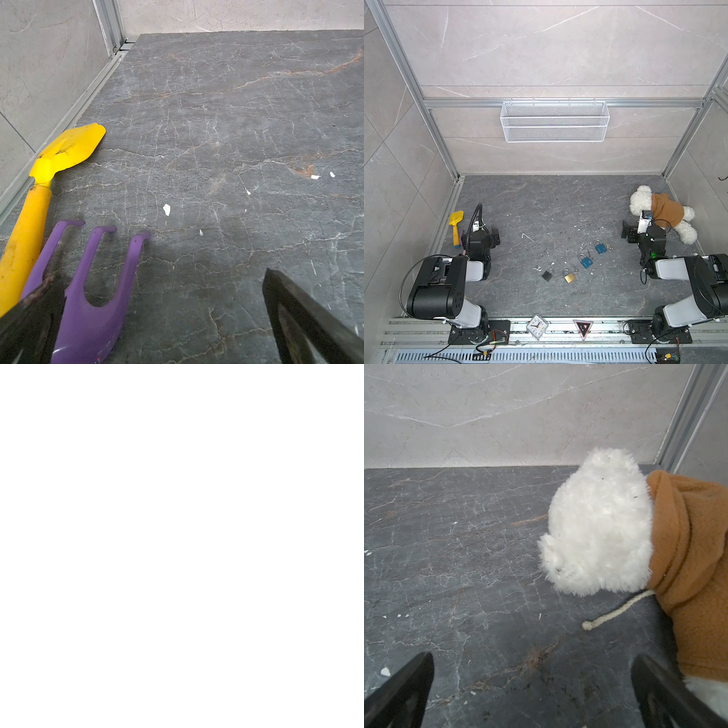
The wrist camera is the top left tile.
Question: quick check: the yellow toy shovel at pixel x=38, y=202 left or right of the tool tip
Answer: left

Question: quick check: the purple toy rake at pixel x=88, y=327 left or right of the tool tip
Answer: left

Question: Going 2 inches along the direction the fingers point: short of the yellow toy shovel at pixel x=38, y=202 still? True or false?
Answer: true

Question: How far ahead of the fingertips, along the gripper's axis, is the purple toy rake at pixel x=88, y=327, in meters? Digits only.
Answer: 0.008

